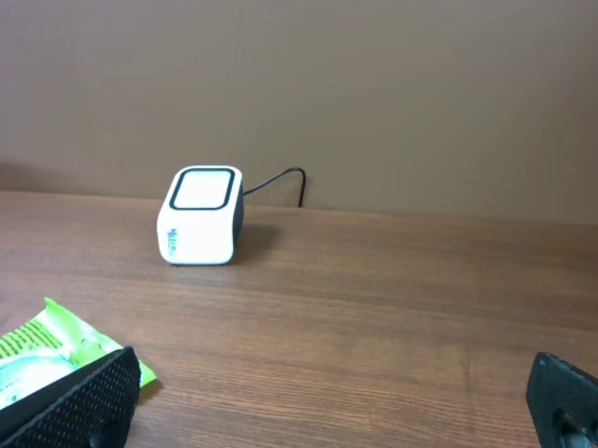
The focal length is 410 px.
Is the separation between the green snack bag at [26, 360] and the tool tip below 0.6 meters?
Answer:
Yes.
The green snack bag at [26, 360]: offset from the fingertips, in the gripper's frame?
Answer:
0.221 meters left, 0.138 meters down, 0.147 meters forward.
